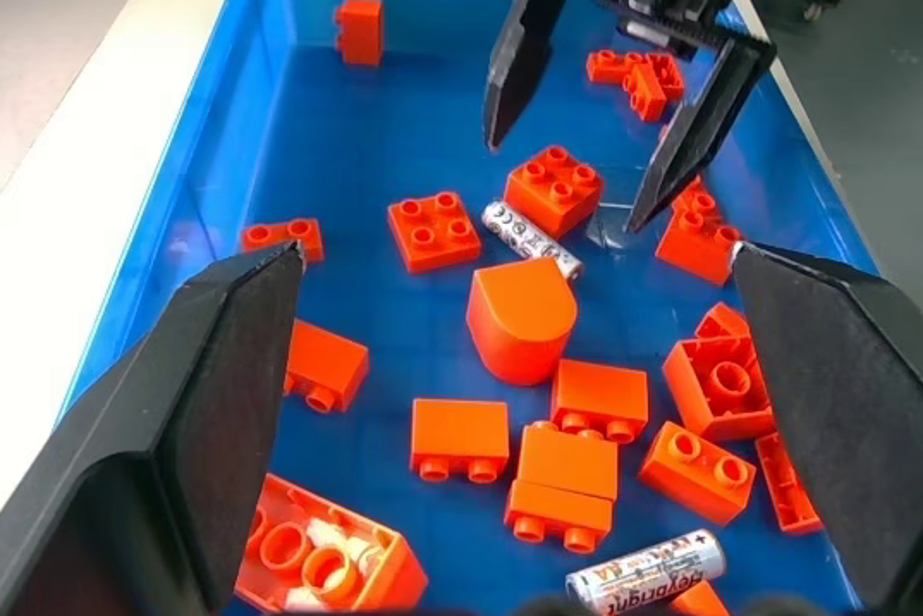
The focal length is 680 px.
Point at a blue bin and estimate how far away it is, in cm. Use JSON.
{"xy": [287, 133], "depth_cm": 30.5}
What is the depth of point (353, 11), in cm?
32.5
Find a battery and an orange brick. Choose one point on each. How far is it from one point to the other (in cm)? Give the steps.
Battery: at (643, 577), depth ≈ 18.2 cm
Orange brick: at (686, 468), depth ≈ 20.0 cm
Offset in the image plane ≈ 2.9 cm
Depth offset = 20.0 − 18.2 = 1.8 cm
Straight-line distance = √(offset in the image plane² + depth offset²) = √(2.9² + 1.8²) = 3.4 cm
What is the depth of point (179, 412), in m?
0.061
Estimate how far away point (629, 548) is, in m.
0.198
